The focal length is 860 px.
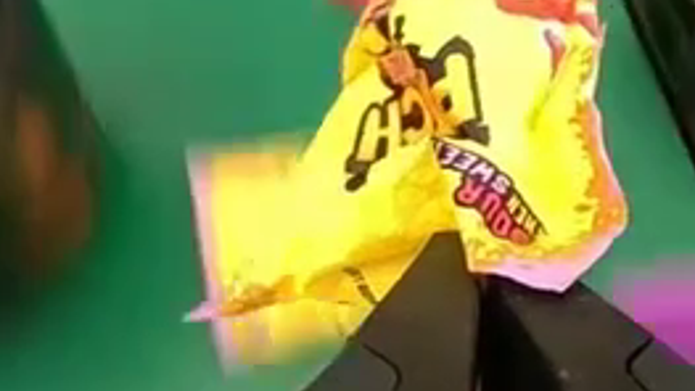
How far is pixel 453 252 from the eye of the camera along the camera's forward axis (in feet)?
0.33

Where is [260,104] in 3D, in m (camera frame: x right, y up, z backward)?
(-0.039, 0.041, -0.378)

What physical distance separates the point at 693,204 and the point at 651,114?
0.04 meters

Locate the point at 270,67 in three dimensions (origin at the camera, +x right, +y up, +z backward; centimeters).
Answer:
(-3.5, 5.8, -38.6)

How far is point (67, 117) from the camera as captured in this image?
0.977 feet

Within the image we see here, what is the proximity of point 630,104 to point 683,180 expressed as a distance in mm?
40

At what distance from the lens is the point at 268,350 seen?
33.2 centimetres

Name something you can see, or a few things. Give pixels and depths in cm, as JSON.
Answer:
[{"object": "yellow candy", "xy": [471, 122], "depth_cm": 10.0}]

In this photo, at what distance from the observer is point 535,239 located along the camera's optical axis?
0.316 ft

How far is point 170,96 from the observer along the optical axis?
383 millimetres

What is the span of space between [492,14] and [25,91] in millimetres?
187

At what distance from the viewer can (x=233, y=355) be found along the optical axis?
0.33 meters

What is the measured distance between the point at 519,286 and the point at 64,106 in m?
0.24

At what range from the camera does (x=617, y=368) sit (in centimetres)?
6.9

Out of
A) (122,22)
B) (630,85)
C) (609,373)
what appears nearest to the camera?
(609,373)

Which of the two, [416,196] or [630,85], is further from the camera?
[630,85]

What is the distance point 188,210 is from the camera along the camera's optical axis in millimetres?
359

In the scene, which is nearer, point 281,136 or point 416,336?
point 416,336
